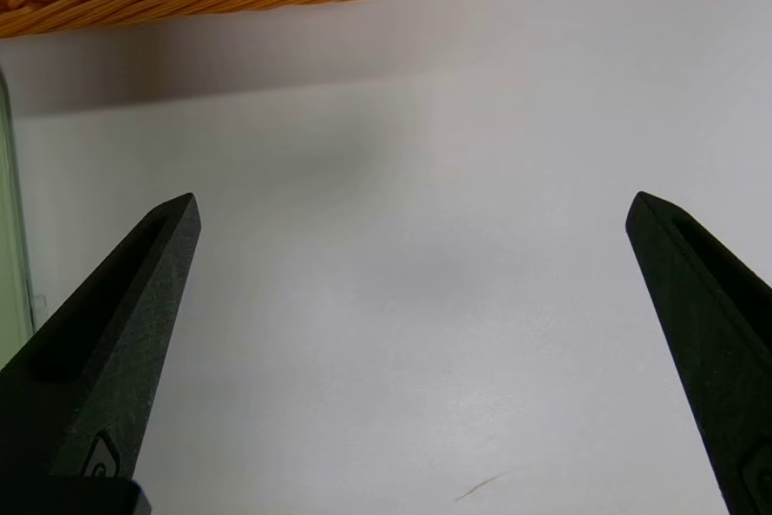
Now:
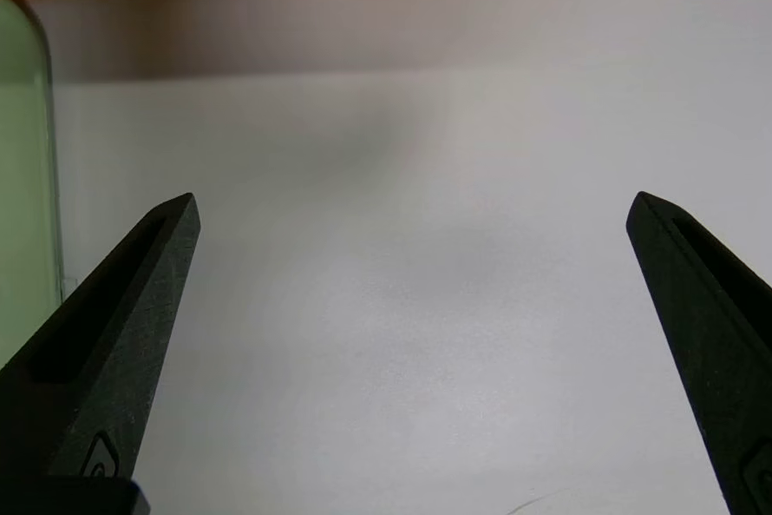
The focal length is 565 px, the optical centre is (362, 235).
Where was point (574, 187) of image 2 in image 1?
[504, 178]
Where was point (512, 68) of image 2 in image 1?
[436, 72]
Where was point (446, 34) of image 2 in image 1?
[373, 46]
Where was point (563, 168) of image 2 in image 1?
[492, 161]
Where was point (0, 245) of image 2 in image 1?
out of view
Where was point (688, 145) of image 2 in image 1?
[607, 132]
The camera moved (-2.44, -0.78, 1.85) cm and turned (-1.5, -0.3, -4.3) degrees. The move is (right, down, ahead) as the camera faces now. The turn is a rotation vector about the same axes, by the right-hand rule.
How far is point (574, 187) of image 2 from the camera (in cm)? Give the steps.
In image 1: (504, 178)
Lens distortion: small
Without the rotation = (504, 178) rotated by (1.5, 0.3, 4.3) degrees = (512, 174)
Shift in x = 512 − 574 = -62 px
Pixels from centre = 512 − 362 = 150 px
Depth = (focal length × move right − pixels from centre × move ahead) / shift = (565 × (-2.44) − 150 × 1.85) / (-62) = (-1378.6 − 277.5) / (-62) = -1656.1 / (-62) = 26.7 cm
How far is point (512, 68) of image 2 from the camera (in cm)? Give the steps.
In image 1: (436, 72)
Lens distortion: small
Without the rotation = (436, 72) rotated by (1.5, 0.3, 4.3) degrees = (452, 62)
Shift in x = 452 − 512 = -60 px
Pixels from centre = 452 − 362 = 90 px
Depth = (focal length × move right − pixels from centre × move ahead) / shift = (565 × (-2.44) − 90 × 1.85) / (-60) = (-1378.6 − 166.5) / (-60) = -1545.1 / (-60) = 25.8 cm
